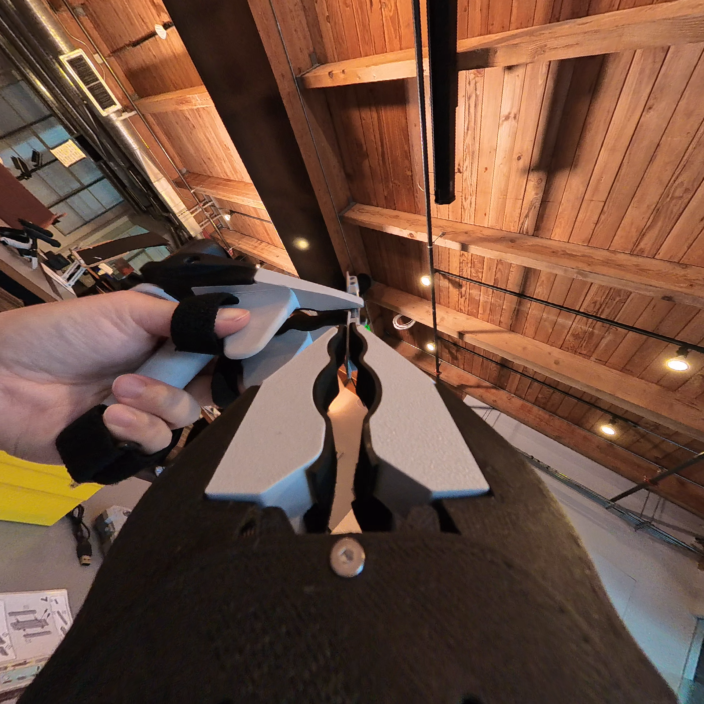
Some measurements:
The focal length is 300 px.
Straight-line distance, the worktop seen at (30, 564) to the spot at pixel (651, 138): 2.85m.
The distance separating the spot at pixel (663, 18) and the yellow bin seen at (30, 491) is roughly 2.45m.
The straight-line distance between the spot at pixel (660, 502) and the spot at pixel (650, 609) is 1.15m.
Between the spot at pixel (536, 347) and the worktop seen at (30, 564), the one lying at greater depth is the spot at pixel (536, 347).
